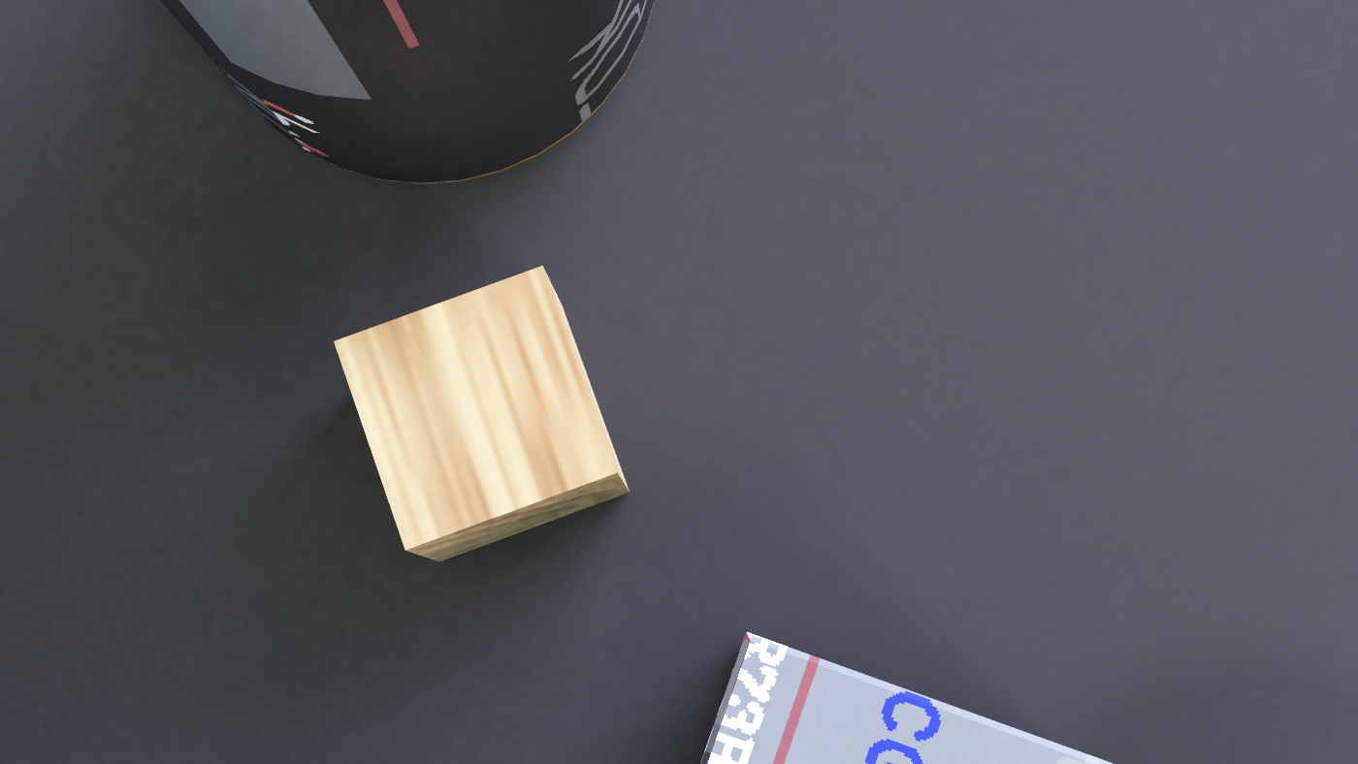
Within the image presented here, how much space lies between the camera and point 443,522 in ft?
0.80

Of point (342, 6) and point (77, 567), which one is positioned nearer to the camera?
point (342, 6)

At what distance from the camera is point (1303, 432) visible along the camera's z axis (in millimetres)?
271

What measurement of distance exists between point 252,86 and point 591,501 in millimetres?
71

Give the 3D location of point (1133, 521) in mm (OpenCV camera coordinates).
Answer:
(63, 19, 270)

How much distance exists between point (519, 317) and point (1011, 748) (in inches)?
3.18

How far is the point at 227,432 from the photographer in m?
0.28

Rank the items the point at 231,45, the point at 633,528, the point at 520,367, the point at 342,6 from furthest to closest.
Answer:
the point at 633,528, the point at 520,367, the point at 231,45, the point at 342,6

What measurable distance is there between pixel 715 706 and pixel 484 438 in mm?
53

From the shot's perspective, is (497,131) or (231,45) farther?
(497,131)

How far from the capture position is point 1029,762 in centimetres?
22.7

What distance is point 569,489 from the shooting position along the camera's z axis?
0.24m

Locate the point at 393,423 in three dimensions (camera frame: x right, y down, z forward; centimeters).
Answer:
(-3.6, 0.5, 24.6)

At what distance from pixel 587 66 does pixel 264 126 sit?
5.5cm

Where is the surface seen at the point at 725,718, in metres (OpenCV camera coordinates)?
(0.005, 0.040, 0.229)

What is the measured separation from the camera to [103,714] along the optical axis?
270 millimetres

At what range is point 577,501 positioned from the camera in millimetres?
260

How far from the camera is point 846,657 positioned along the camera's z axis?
26.8 cm

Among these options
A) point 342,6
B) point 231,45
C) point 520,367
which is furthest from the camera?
point 520,367

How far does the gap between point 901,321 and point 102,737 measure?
126 millimetres

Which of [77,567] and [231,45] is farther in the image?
[77,567]

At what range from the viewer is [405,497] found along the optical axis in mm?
245
